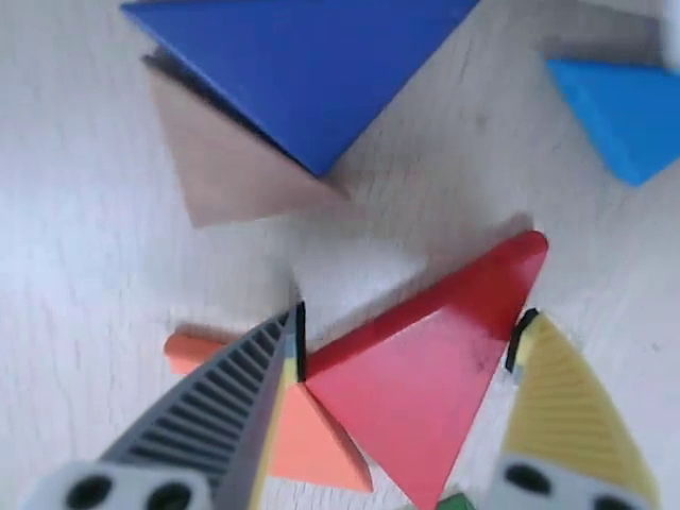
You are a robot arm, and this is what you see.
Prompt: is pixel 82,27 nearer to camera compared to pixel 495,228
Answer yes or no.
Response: yes

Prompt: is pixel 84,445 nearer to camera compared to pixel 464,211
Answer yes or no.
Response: no

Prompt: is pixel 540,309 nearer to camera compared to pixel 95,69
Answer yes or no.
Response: no

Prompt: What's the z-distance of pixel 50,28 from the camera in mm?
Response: 88 mm

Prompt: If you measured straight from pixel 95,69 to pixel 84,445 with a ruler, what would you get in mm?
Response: 99 mm

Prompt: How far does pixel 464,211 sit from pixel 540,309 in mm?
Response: 34 mm

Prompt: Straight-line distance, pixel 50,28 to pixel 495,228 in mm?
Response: 100 mm

